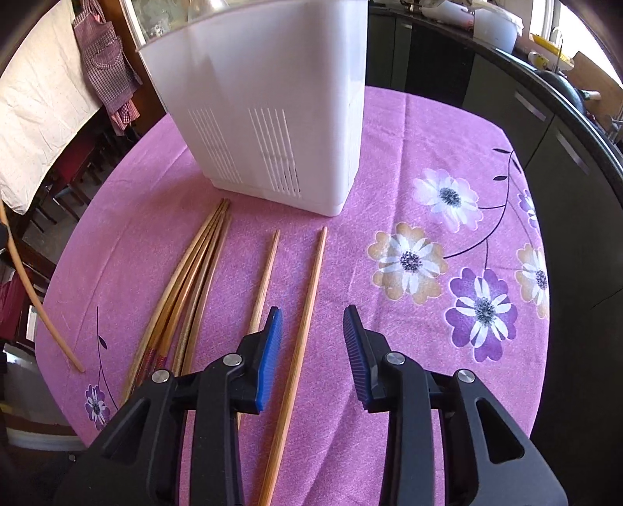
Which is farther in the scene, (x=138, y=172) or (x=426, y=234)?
(x=138, y=172)

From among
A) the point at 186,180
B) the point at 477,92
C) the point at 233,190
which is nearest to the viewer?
the point at 233,190

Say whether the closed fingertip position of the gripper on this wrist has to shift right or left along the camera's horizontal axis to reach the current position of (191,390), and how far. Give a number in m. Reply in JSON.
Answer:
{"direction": "left", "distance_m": 0.042}

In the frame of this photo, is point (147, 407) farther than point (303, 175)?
No

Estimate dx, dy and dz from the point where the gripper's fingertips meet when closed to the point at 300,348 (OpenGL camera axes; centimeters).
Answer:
(-0.7, -2.0, -1.2)

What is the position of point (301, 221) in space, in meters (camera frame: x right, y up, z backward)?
(-0.006, 0.028, -0.190)

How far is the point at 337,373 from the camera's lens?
136 mm

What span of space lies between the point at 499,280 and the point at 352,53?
18.9 centimetres

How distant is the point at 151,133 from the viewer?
312mm

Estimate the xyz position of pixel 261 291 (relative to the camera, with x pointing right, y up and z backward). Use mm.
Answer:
(-32, -23, -160)

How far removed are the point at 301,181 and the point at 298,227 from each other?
0.041m

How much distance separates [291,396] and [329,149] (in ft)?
0.477

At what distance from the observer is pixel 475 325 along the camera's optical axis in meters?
0.137

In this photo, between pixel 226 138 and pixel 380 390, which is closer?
pixel 380 390

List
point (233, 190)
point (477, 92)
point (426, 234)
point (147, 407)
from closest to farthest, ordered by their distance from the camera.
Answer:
1. point (147, 407)
2. point (426, 234)
3. point (233, 190)
4. point (477, 92)

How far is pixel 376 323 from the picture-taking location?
0.148 meters

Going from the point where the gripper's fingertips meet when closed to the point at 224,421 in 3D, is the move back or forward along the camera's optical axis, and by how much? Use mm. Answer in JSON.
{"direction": "back", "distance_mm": 78}

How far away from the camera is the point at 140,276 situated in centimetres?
18.2

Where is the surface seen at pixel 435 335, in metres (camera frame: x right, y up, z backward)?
(0.085, -0.053, -0.139)

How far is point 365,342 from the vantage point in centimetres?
9.0

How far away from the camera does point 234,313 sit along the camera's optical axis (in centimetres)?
16.0

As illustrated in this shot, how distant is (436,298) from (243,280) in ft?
0.459

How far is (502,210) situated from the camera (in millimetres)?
178

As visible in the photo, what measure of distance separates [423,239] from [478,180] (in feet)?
0.376

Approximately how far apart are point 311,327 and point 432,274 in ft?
0.310

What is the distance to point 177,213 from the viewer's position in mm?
210

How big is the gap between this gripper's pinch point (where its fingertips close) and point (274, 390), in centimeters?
5.4
